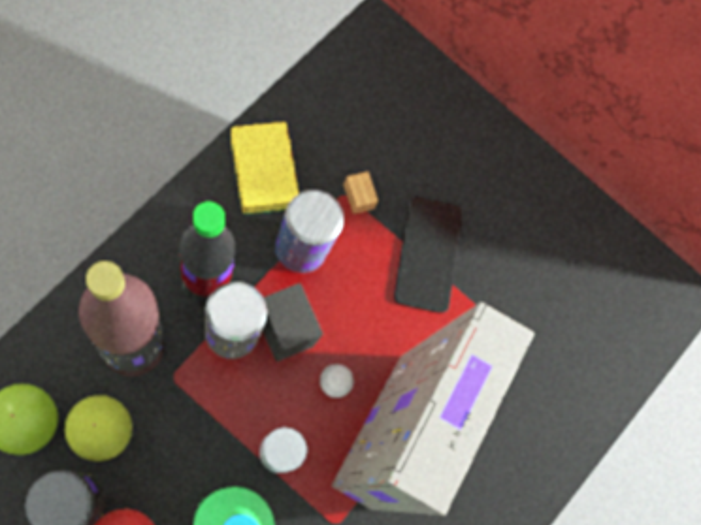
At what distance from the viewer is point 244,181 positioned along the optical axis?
3.171 feet

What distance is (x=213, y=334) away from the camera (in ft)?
2.73

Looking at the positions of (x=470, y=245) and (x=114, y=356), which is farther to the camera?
(x=470, y=245)

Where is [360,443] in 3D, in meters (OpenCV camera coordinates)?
(0.012, 0.211, 0.882)

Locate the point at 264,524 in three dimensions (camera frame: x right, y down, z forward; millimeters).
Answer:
(-78, 240, 680)

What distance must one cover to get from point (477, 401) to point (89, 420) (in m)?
0.42

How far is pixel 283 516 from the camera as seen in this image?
0.89 m

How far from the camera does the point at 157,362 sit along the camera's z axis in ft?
2.95

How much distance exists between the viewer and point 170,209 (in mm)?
971

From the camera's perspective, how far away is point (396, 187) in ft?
3.42

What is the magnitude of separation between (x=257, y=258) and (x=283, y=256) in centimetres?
4.5

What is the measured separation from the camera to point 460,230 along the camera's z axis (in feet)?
3.42

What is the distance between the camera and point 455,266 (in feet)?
3.33

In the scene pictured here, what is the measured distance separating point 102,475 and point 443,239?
0.52 meters

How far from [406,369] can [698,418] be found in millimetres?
1120

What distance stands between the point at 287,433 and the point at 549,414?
0.35m

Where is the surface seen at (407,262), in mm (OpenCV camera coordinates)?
(73, 1, 1002)

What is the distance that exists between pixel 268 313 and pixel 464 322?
246 mm

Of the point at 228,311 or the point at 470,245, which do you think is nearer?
the point at 228,311

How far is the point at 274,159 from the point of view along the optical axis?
0.98 m
